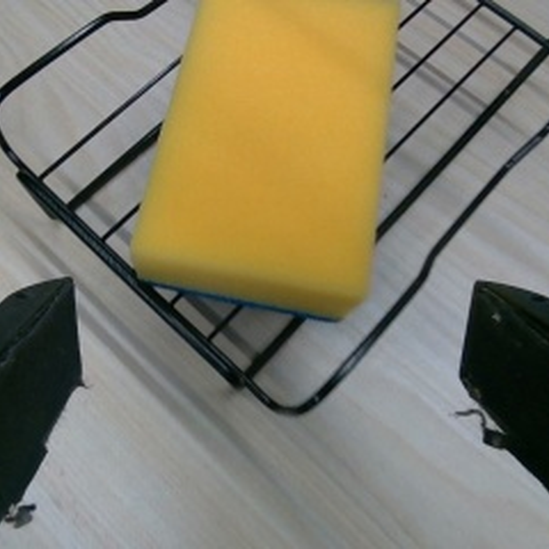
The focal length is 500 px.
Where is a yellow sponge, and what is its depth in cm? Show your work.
Location: (255, 234)
Edges: (160, 136), (380, 161)
Apparent size = √((380 - 160)² + (161 - 136)²) = 221 px
Real size ≈ 6.9 cm
Distance from the camera = focal length × real size / apparent size = 500 × 6.9 / 221 = 15.6 cm
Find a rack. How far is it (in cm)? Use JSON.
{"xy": [476, 58], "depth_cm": 24.8}
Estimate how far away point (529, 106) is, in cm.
24.0
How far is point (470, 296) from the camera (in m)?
0.209
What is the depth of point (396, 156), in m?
0.230
